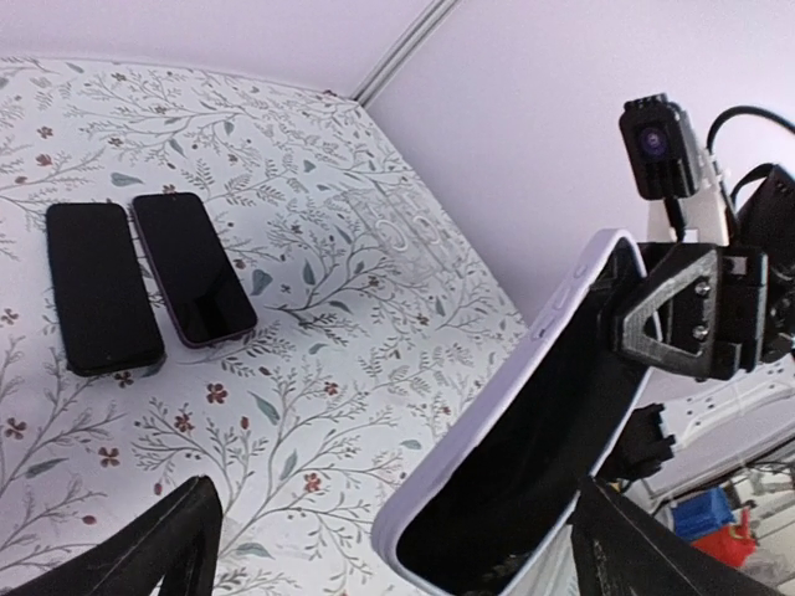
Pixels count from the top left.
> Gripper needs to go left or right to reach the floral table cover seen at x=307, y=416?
left
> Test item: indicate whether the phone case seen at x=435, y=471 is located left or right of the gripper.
right
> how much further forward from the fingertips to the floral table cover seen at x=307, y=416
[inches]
7 in
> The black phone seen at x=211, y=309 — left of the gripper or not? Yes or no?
yes
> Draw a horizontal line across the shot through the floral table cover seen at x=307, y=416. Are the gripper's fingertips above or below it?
below
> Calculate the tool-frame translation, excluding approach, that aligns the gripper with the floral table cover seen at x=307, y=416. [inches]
3 in left; 6 in down
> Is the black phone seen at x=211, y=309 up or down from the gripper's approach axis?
down
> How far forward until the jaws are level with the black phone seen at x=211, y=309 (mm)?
210 mm
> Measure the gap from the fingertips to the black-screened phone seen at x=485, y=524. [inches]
2 in
